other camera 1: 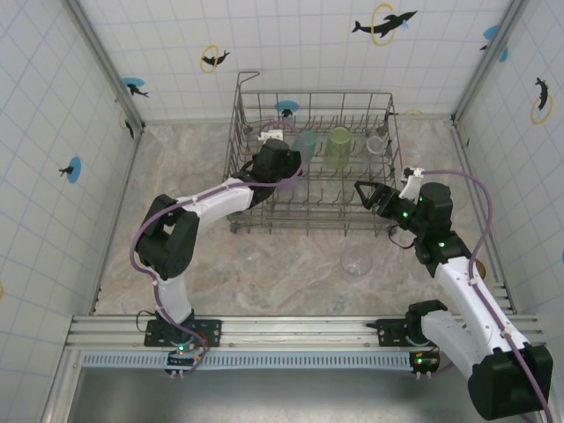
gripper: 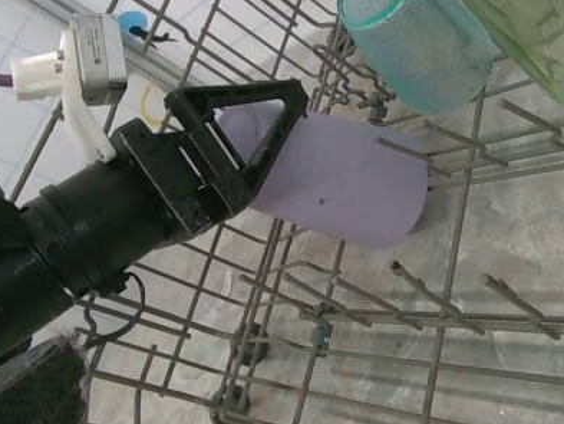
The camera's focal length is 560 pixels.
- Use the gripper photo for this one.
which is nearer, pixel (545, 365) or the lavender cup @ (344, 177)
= pixel (545, 365)
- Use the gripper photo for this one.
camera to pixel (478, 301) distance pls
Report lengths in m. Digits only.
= 0.352
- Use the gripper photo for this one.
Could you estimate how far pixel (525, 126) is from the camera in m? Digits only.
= 0.375
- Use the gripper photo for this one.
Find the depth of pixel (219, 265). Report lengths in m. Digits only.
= 0.648
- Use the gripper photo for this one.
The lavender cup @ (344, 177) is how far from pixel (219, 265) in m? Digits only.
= 0.330
